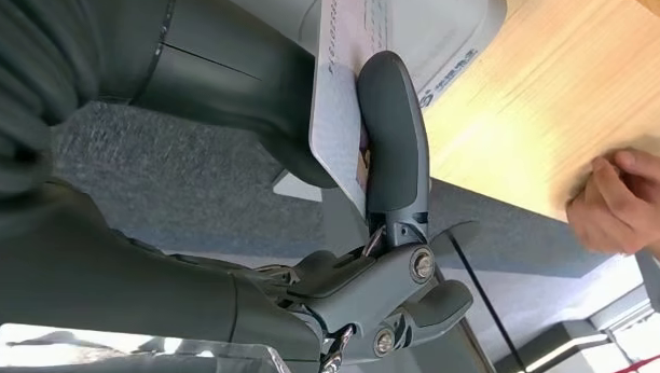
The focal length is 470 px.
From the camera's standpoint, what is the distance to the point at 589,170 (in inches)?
15.81

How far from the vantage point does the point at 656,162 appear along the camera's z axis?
0.39 m

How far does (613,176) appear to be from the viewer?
0.38 m

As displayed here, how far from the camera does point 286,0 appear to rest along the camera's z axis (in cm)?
16.7

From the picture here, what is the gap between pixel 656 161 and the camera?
0.39 meters

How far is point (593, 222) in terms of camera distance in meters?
0.41

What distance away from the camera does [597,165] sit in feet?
1.27

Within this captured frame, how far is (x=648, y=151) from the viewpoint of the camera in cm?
41.3
